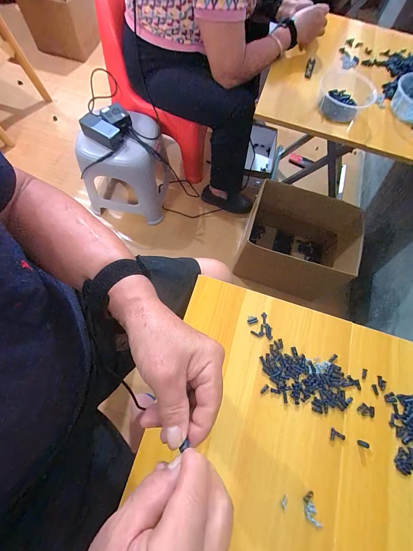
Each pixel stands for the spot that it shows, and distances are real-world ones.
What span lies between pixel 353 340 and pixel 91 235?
0.453 m

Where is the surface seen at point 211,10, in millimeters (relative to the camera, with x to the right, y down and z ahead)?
(13, -683, 637)

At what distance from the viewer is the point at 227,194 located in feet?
3.696

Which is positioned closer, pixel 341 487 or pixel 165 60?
pixel 341 487

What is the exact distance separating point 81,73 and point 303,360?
174.8 centimetres

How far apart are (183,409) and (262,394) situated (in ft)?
0.780

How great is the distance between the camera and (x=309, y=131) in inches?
26.04

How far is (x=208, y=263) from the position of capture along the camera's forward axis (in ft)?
1.705

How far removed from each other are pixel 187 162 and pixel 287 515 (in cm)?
116.5

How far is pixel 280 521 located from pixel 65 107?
183.9 cm

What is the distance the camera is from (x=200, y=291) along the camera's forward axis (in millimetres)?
457

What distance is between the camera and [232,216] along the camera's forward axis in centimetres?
113.7

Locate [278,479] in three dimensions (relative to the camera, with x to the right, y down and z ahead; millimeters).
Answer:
(104, 295, 358)

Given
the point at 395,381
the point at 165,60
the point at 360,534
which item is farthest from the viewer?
the point at 165,60

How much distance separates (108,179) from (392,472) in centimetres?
130.5

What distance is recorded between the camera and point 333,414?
39.4 cm

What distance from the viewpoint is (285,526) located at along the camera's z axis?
34.2 cm

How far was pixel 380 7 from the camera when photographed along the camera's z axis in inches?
66.41

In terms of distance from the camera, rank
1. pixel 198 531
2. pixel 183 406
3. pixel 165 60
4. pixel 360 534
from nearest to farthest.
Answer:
pixel 198 531, pixel 183 406, pixel 360 534, pixel 165 60

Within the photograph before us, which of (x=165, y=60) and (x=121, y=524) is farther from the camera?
(x=165, y=60)

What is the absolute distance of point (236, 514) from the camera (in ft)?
1.116

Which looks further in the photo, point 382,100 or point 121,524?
point 382,100

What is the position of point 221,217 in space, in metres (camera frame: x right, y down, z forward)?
(0.070, -0.266, 1.134)
